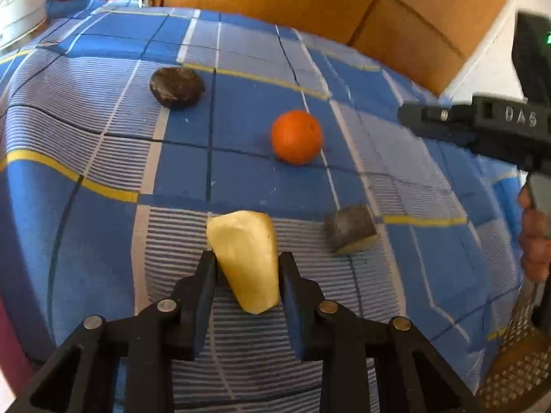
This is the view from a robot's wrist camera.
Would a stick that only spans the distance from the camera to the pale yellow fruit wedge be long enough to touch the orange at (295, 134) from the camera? no
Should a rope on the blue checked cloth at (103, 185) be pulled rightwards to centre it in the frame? yes
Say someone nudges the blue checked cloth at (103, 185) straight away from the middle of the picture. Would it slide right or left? left
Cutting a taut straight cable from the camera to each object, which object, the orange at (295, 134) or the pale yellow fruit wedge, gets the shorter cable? the pale yellow fruit wedge
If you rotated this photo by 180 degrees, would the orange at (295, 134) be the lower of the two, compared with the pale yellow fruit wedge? yes
